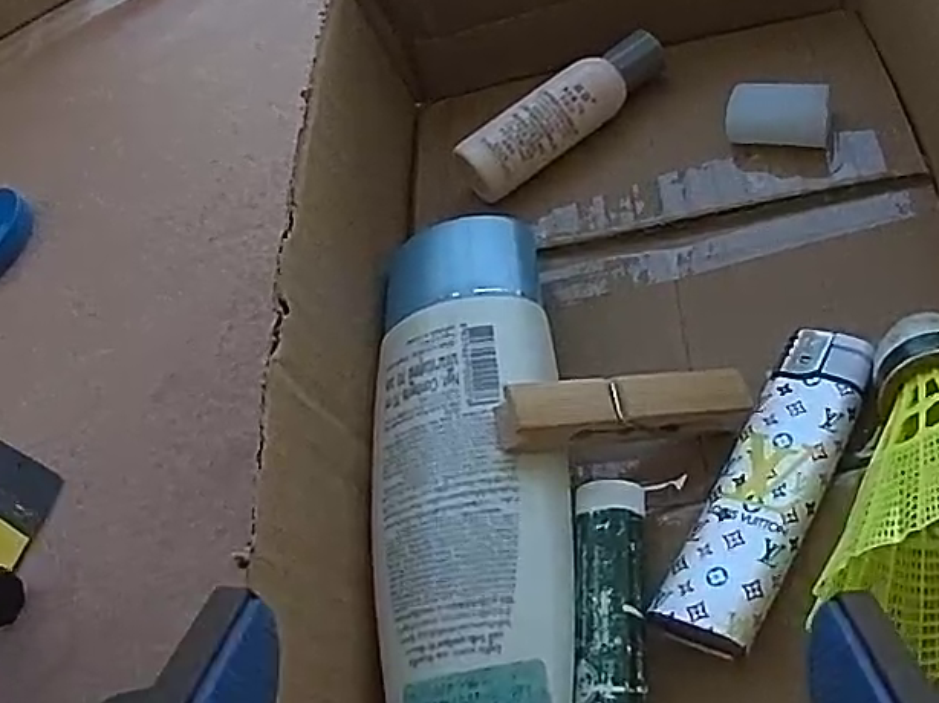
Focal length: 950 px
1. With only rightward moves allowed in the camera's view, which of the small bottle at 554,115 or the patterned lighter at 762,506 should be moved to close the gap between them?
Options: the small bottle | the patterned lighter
the small bottle
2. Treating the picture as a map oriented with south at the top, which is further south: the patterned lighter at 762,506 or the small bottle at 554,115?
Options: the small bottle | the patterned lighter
the small bottle
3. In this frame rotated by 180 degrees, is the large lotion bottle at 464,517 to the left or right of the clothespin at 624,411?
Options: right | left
right
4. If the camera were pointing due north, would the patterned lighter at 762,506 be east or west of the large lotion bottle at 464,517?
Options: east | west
east
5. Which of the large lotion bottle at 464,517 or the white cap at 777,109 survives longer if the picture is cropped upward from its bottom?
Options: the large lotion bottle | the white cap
the white cap
